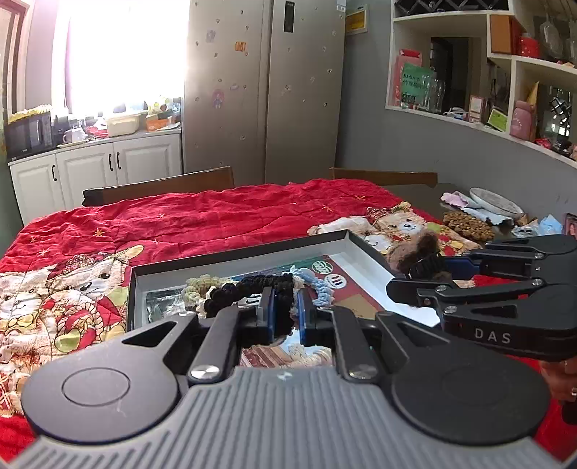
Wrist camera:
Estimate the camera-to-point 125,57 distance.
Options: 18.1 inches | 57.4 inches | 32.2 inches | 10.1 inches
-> 57.4 inches
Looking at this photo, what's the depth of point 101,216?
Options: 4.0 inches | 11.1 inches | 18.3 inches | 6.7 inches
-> 18.3 inches
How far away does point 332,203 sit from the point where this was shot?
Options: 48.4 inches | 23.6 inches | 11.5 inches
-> 23.6 inches
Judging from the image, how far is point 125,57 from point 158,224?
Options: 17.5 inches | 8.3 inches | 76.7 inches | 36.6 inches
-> 76.7 inches
